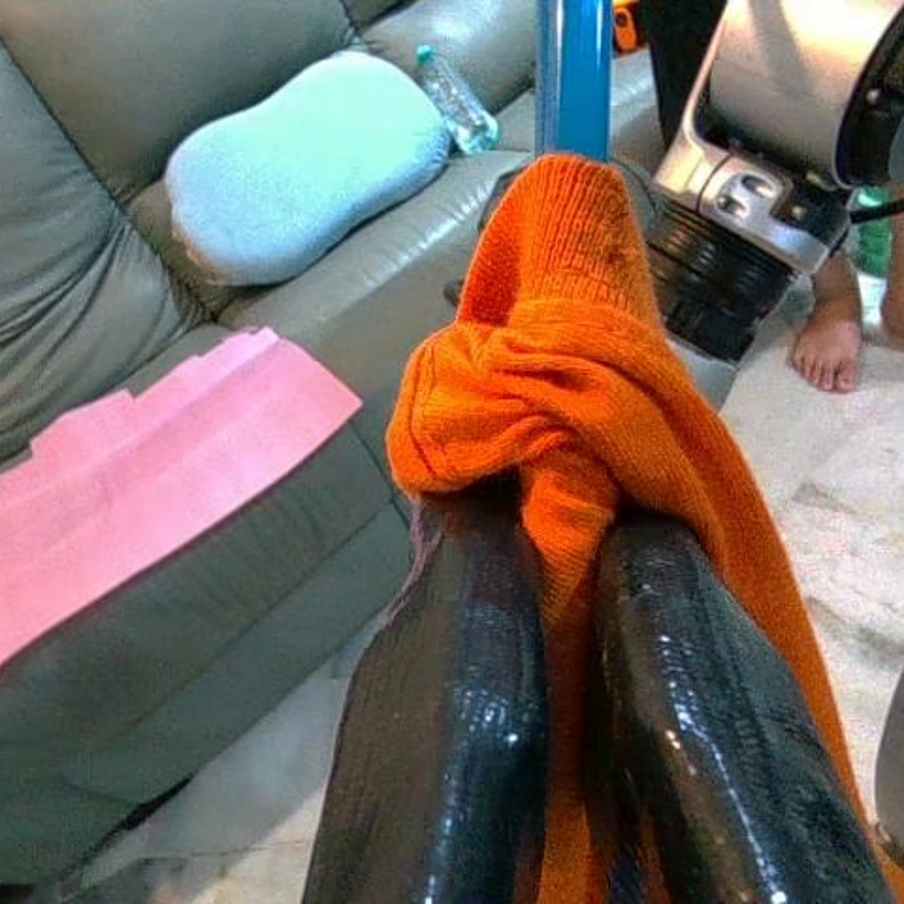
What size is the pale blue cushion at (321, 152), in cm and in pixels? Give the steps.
Physical size ~ 44.2 cm
Edges: (185, 243), (419, 88)
Size in pixels = sqrt((419 - 185)**2 + (243 - 88)**2) = 281 px
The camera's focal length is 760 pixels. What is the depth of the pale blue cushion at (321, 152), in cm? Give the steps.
Depth = focal length * physical size / size in pixels = 760 * 44.2 / 281 = 119.5 cm
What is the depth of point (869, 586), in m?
0.93
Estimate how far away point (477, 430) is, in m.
0.08
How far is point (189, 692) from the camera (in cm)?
93.4
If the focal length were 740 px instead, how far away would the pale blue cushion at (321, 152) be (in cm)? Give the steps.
Depth = focal length * physical size / size in pixels = 740 * 44.2 / 281 = 116.4 cm
